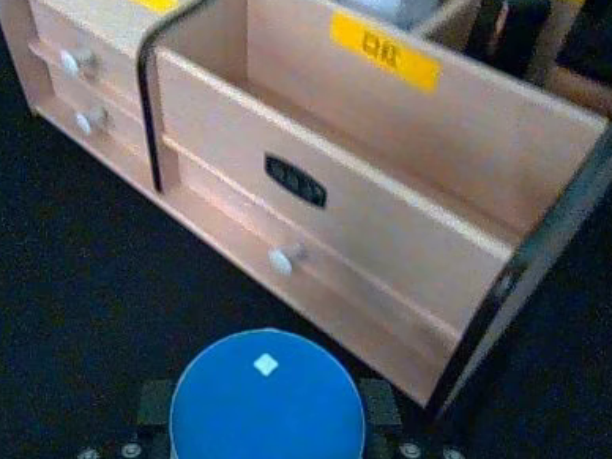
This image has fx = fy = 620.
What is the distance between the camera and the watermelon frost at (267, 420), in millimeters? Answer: 149mm.
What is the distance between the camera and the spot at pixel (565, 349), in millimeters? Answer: 274mm.
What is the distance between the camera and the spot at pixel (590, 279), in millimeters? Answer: 299mm.
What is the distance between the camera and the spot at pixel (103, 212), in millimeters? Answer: 307mm.
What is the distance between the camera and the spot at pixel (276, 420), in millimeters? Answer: 150mm.
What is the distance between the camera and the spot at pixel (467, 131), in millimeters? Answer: 245mm.
